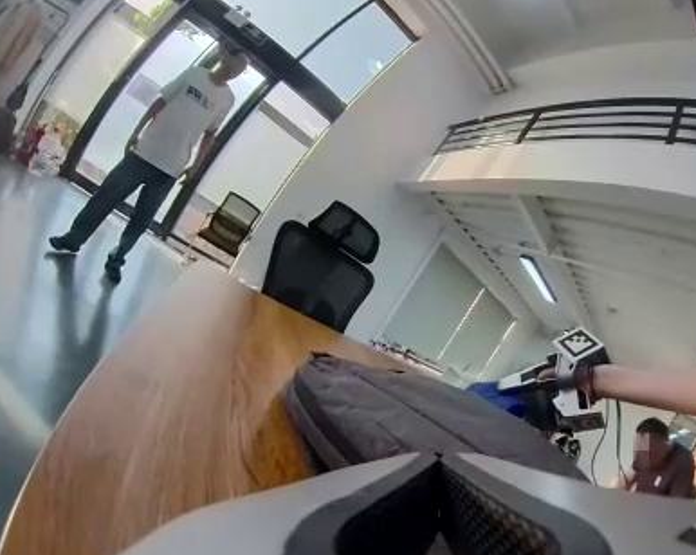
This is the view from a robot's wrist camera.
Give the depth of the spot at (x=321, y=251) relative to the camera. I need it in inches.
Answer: 49.7 inches
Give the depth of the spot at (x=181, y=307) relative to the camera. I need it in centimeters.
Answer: 46.2 centimeters
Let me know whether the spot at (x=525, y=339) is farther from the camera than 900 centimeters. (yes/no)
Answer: No
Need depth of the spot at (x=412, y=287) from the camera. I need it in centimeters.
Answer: 428.7 centimeters
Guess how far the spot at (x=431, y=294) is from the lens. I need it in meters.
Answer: 4.424 meters
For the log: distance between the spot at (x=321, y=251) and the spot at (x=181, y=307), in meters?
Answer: 0.834 meters
